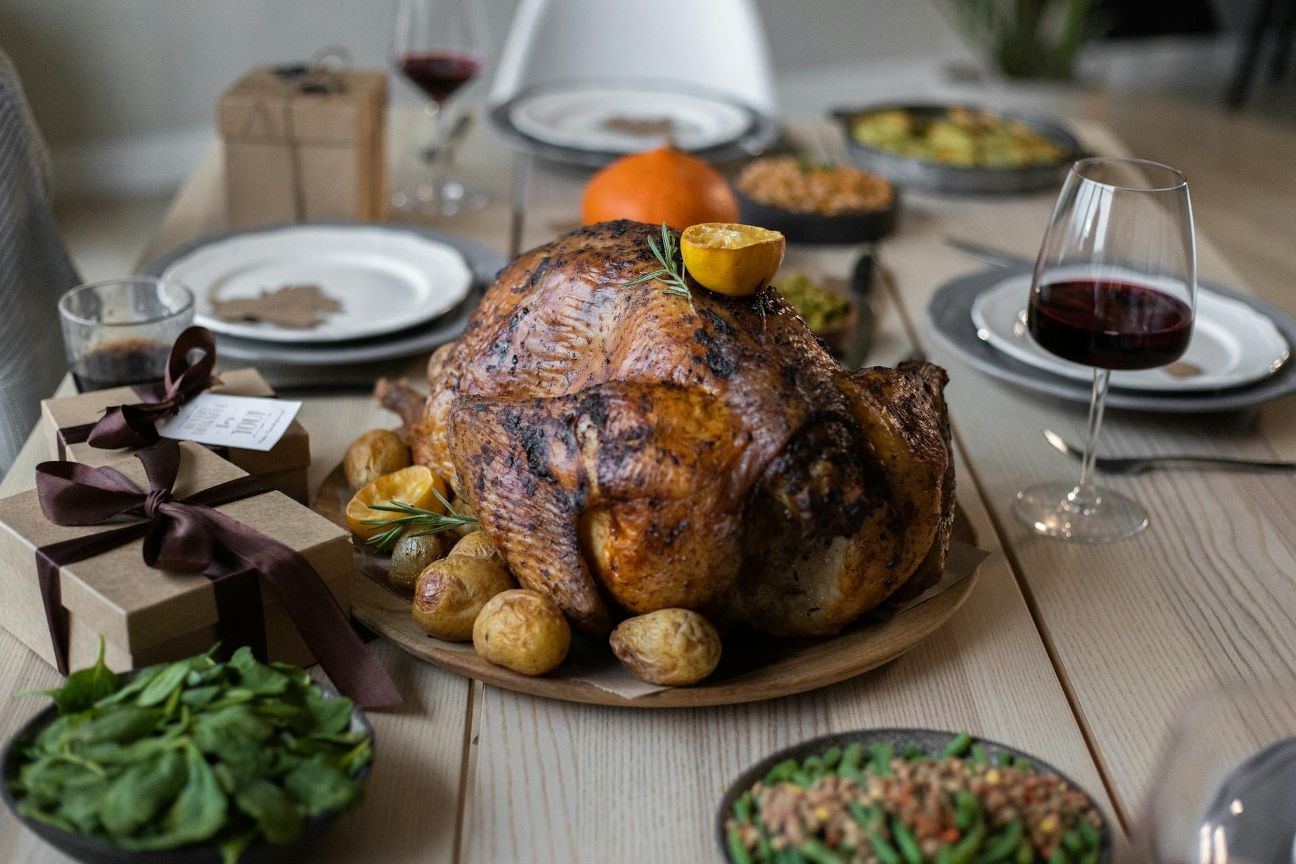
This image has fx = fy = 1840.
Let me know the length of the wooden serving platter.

0.339 m

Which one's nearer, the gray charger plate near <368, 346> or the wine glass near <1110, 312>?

The wine glass

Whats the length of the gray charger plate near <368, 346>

0.273 m

